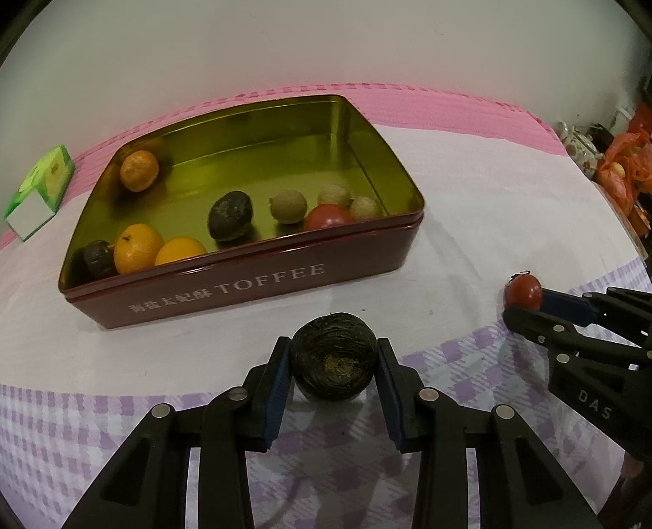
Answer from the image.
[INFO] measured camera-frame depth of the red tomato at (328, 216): 0.159 m
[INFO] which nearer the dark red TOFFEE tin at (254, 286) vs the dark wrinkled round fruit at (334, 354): the dark wrinkled round fruit
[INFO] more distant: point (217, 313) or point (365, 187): point (365, 187)
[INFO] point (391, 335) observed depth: 0.146 m
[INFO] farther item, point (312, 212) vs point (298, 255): point (312, 212)
